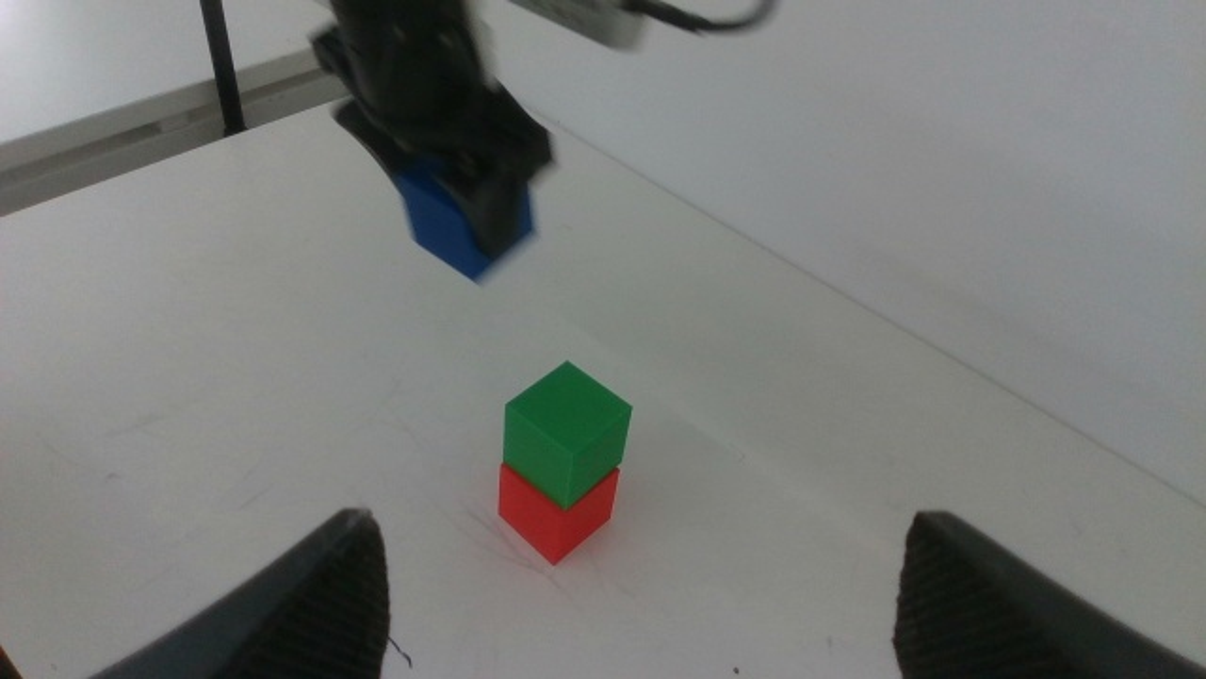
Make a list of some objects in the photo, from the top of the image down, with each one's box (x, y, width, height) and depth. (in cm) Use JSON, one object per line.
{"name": "green cube", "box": [503, 362, 128, 147], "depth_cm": 45.2}
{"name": "red cube", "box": [499, 464, 121, 100], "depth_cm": 49.7}

